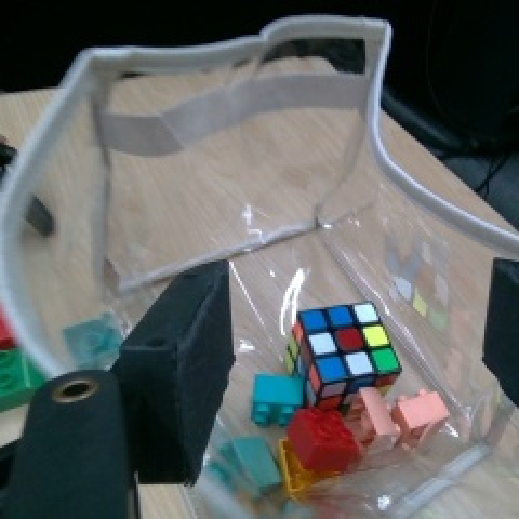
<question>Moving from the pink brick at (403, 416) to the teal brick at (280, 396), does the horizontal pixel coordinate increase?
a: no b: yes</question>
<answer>a</answer>
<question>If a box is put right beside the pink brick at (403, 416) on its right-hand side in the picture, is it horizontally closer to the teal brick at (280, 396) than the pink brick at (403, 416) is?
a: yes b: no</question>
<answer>b</answer>
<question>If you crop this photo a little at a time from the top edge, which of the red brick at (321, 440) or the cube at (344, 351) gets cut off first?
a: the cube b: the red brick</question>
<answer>a</answer>
